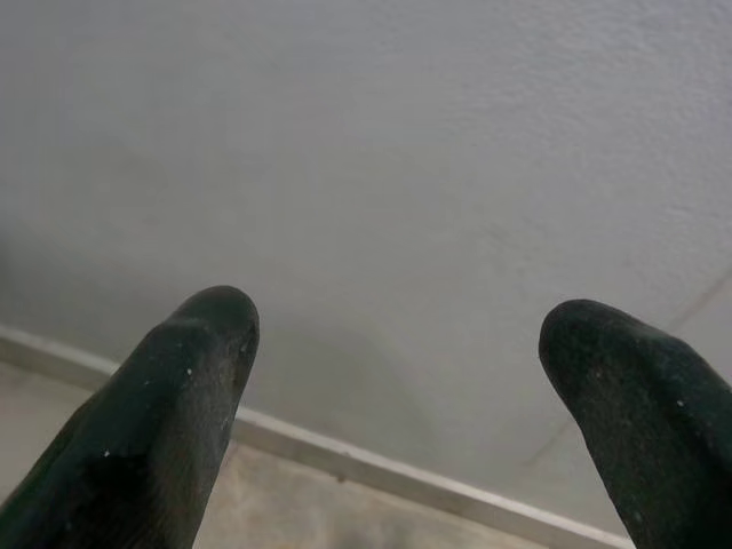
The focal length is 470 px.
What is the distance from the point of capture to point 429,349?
49.6 cm

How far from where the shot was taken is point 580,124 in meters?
0.312

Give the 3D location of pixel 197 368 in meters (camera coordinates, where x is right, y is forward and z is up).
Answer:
(-0.026, 0.068, -0.014)

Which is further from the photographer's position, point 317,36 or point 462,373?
point 462,373

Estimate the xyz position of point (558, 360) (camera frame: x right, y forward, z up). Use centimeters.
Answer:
(3.8, 9.5, -1.8)

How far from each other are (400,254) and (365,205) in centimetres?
5.8

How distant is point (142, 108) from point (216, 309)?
1.140 ft

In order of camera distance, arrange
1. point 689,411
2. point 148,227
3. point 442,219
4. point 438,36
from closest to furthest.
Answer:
point 689,411
point 438,36
point 442,219
point 148,227

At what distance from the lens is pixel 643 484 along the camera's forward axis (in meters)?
0.070

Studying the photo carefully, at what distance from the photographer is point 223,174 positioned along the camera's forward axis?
1.298 ft

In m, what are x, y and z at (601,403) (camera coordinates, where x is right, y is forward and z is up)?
(0.040, 0.081, -0.023)

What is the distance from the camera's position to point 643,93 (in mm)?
292

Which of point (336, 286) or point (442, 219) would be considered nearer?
point (442, 219)

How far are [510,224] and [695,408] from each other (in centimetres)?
32.5

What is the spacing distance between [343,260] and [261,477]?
0.462m

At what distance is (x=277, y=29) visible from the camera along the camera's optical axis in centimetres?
30.7

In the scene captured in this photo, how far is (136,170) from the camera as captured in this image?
41.2 cm

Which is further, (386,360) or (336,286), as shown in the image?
(386,360)

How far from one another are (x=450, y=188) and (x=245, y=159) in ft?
0.552

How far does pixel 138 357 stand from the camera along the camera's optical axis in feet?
0.223

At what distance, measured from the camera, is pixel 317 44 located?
309mm

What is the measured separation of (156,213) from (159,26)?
0.178 metres

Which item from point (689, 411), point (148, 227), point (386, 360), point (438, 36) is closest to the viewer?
point (689, 411)
